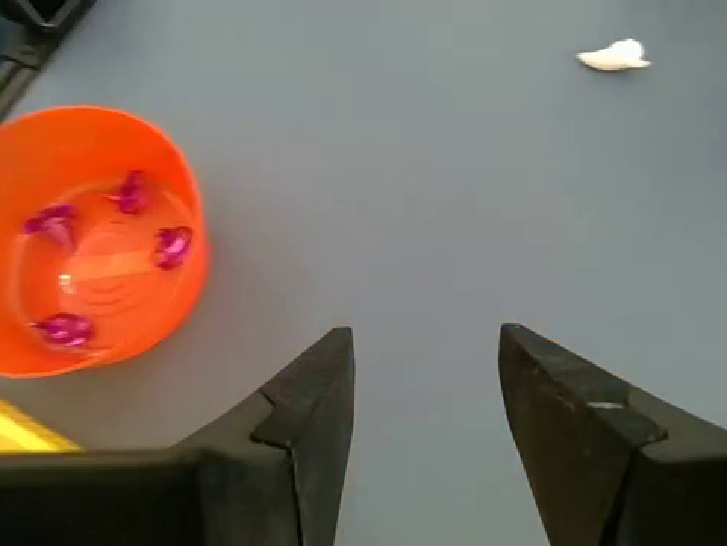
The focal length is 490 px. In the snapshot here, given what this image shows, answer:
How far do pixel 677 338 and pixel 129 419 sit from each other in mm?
256

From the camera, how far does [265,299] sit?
0.238 meters

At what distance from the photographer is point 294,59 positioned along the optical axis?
281 mm

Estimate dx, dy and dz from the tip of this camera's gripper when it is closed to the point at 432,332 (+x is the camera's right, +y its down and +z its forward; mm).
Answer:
(19, 10, 123)

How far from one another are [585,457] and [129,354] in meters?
0.200

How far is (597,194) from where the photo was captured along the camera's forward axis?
25.2 centimetres

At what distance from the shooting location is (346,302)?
23.7cm

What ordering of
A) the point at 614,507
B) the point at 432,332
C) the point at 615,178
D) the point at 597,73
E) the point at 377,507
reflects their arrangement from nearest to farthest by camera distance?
the point at 614,507, the point at 377,507, the point at 432,332, the point at 615,178, the point at 597,73

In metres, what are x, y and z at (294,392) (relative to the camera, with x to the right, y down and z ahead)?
(-0.010, 0.018, 0.074)

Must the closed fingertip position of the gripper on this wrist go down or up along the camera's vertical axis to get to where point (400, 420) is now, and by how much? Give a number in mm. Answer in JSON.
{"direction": "down", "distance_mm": 48}

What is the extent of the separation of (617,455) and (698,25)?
326 mm

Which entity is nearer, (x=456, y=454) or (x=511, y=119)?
(x=456, y=454)

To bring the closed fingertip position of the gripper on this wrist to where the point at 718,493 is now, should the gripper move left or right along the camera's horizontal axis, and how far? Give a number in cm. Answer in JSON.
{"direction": "right", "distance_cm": 2.1}

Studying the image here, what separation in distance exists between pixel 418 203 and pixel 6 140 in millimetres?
188

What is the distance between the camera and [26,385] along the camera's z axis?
227 mm

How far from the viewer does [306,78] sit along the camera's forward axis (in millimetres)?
277

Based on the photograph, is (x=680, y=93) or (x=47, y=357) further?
(x=680, y=93)

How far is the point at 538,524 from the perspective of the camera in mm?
206

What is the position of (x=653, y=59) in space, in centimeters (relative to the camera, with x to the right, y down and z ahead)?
(16.8, -12.3, 27.7)

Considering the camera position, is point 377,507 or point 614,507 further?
point 377,507

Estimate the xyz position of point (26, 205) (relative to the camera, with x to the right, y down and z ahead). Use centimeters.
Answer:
(-16.0, -3.2, 23.7)

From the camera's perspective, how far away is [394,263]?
242 mm

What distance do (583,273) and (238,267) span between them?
16.9 centimetres

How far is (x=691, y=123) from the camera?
0.865 feet

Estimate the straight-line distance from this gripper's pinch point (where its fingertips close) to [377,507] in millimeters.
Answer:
129

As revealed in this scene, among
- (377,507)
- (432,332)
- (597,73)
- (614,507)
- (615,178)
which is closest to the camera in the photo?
(614,507)

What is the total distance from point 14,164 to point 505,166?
23.4 cm
